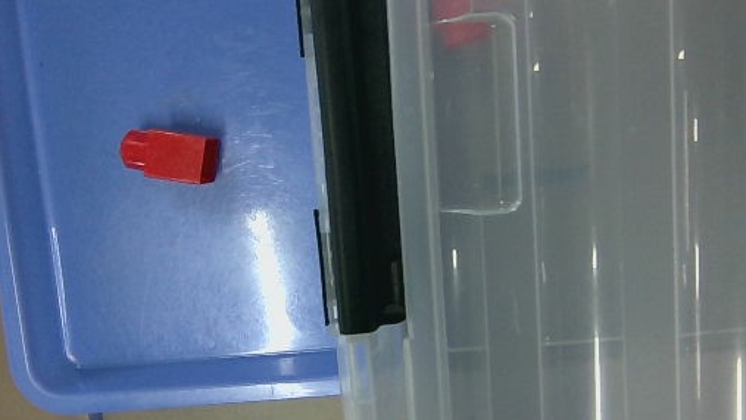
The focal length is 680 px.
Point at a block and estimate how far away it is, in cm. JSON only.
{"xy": [172, 154], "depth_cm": 43.4}
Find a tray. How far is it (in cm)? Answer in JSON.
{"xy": [143, 347], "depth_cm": 47.7}
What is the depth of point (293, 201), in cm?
46.6
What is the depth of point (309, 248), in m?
0.47
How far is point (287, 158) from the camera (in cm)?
46.3
